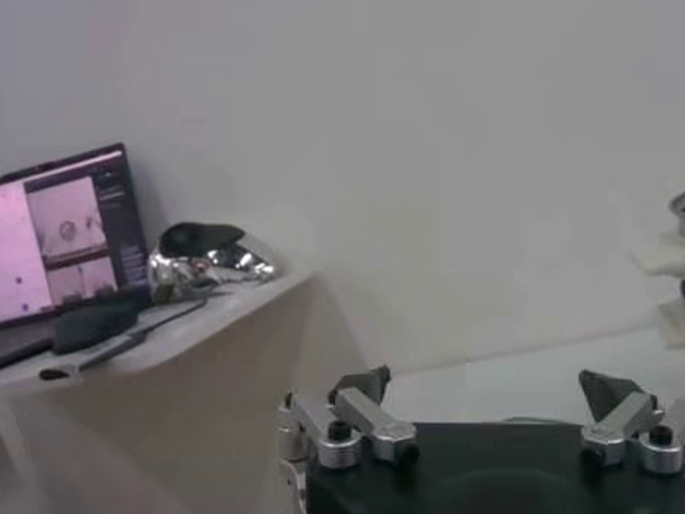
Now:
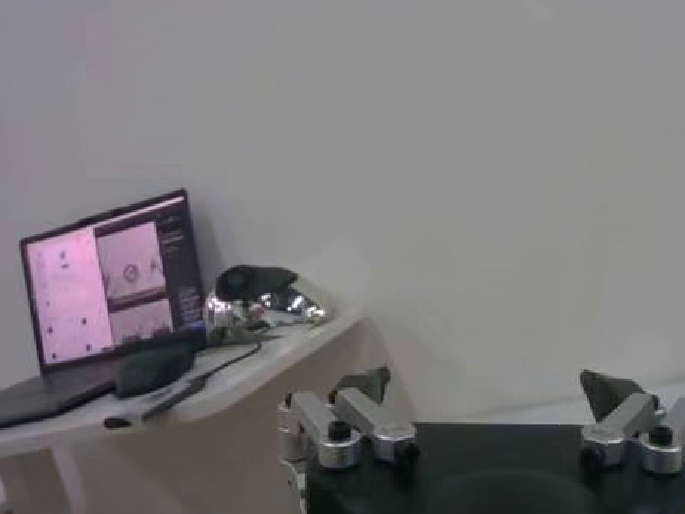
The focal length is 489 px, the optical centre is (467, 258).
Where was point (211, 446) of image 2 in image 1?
[162, 404]
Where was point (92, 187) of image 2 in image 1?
[19, 139]
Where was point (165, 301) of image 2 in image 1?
[106, 259]
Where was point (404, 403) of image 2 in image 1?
[354, 356]
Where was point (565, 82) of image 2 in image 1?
[512, 40]
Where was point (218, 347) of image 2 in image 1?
[164, 304]
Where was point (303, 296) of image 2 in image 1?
[251, 254]
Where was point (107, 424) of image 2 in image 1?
[43, 376]
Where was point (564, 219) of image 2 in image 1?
[509, 178]
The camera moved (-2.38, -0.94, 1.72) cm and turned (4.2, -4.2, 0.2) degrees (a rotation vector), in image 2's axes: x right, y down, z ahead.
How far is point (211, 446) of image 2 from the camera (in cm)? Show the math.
In image 1: (162, 404)
Lens distortion: small
Without the rotation = (162, 404) rotated by (-4.2, 4.2, -0.2) degrees = (204, 438)
Disparity in y = 438 - 446 = -8 px, too small to triangulate
Depth ≈ 85.8 cm
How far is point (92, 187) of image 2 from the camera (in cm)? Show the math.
In image 1: (19, 139)
Lens distortion: small
Without the rotation = (19, 139) rotated by (-4.2, 4.2, -0.2) degrees = (86, 184)
Disparity in x = 86 - 92 = -6 px, too small to triangulate
Depth ≈ 85.3 cm
